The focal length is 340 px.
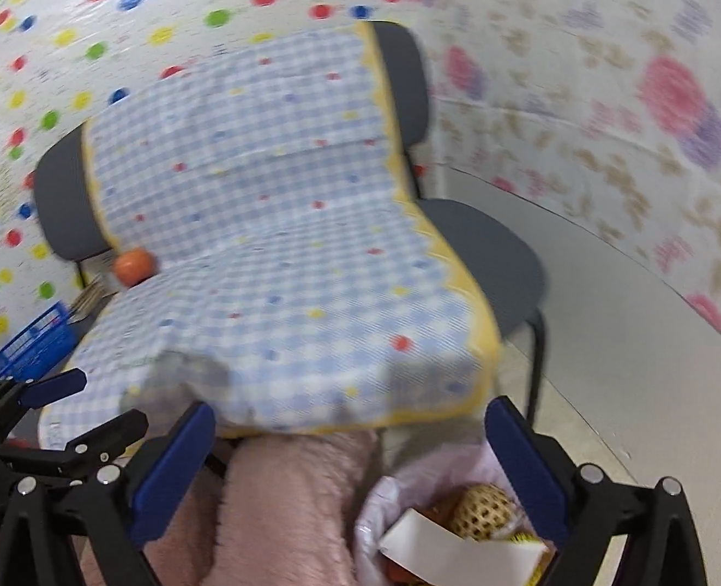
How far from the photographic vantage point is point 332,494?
30.5 cm

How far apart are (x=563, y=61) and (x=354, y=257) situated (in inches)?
18.85

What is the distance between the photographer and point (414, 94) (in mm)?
504

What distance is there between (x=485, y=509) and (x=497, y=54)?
768 millimetres

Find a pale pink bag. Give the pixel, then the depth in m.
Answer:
(377, 495), 0.349 m

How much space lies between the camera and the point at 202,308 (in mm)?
379

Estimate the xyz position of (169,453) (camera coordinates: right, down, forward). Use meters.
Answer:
(-0.050, 0.042, 0.071)

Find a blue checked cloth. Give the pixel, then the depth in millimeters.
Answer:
(268,271), 432 millimeters

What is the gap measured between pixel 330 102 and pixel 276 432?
50.1 centimetres

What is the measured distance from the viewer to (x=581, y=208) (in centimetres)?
48.6

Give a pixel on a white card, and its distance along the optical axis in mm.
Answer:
[458,560], 309 mm

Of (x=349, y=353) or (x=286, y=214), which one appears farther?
(x=286, y=214)

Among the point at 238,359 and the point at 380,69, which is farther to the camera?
the point at 380,69

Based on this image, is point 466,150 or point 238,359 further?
point 466,150

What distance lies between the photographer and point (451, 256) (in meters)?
0.380

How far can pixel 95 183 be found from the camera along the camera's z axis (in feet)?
1.542

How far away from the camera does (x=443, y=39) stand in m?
0.605

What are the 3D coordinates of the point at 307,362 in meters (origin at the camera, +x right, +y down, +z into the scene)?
(-0.048, 0.062, 0.296)

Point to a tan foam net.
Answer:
(483, 511)

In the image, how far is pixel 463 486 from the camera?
0.403 metres

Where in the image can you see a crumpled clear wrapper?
(186, 375)

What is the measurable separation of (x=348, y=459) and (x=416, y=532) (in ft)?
0.478
